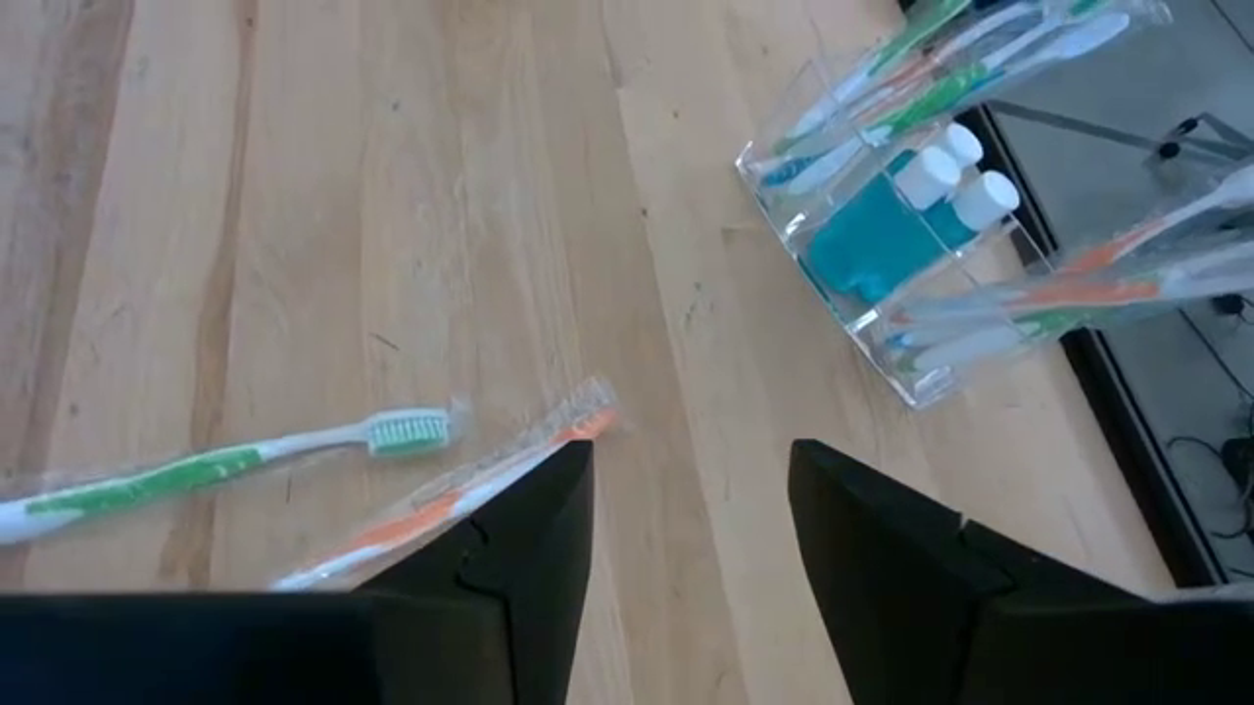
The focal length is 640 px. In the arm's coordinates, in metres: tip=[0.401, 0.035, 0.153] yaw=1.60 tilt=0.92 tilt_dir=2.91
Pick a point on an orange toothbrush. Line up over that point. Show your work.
Orange toothbrush: pixel (461, 490)
Spot straight below the gripper: (529, 600)
Offset right in the image ≈ -0.030 m
Offset up in the image ≈ 0.038 m
Image right, in the arm's axes = (cos(yaw), sin(yaw)) = (cos(1.60), sin(1.60)) = (-0.029, 1.000)
Image up, in the arm's axes = (-sin(yaw), cos(yaw)) = (-1.000, -0.029)
Move = offset right · image right + offset up · image up = -0.030 · (-0.029, 1.000) + 0.038 · (-1.000, -0.029) = (-0.037, -0.031) m
New position = tip + move = (0.401, 0.035) + (-0.037, -0.031) = (0.364, 0.004) m
Length of the move = √((-0.037)² + (-0.031)²) = 0.048 m
Lined up before moving (within 0.02 m)? 0.048 ≥ 0.02, so no
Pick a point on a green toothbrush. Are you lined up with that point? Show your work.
Green toothbrush: pixel (216, 470)
Spot straight below the gripper: (529, 600)
Offset right in the image ≈ -0.111 m
Offset up in the image ≈ 0.033 m
Image right, in the arm's axes = (cos(yaw), sin(yaw)) = (cos(1.60), sin(1.60)) = (-0.029, 1.000)
Image up, in the arm's axes = (-sin(yaw), cos(yaw)) = (-1.000, -0.029)
Move = offset right · image right + offset up · image up = -0.111 · (-0.029, 1.000) + 0.033 · (-1.000, -0.029) = (-0.030, -0.112) m
New position = tip + move = (0.401, 0.035) + (-0.030, -0.112) = (0.371, -0.077) m
Length of the move = √((-0.030)² + (-0.112)²) = 0.116 m
Lined up (within 0.02 m)? 0.116 ≥ 0.02, so no
